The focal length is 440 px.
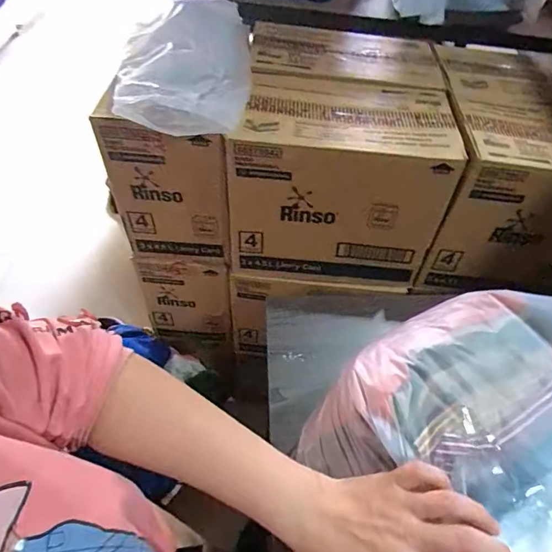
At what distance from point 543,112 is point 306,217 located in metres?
0.499

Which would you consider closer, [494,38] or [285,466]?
[285,466]

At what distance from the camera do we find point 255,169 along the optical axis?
72.6 cm

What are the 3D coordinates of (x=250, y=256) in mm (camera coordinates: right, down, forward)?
(-51, -41, 905)

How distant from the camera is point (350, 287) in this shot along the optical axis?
0.957m

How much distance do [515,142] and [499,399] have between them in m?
0.510

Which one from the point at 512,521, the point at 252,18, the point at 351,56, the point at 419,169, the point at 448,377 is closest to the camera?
the point at 512,521

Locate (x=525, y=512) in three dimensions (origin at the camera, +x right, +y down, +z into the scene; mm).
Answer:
(193, 181, 335)

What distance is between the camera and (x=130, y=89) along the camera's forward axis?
0.679m

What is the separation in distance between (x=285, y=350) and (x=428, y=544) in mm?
443

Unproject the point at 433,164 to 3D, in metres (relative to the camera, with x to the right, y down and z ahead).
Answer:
(0.253, -0.179, 0.678)

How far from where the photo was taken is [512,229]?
783mm

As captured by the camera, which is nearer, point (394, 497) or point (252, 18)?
point (394, 497)

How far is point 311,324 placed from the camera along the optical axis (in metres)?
0.764

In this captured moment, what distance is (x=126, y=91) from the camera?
68.0cm

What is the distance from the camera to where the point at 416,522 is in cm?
32.6

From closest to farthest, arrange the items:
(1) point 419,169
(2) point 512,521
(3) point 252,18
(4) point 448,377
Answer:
(2) point 512,521 < (4) point 448,377 < (1) point 419,169 < (3) point 252,18

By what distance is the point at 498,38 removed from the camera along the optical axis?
0.993 m

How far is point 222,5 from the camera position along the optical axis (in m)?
0.920

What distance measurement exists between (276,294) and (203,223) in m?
0.235

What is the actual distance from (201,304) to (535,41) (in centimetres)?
103.3

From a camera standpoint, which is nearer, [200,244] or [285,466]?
[285,466]

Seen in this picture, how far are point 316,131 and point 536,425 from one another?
52.6cm
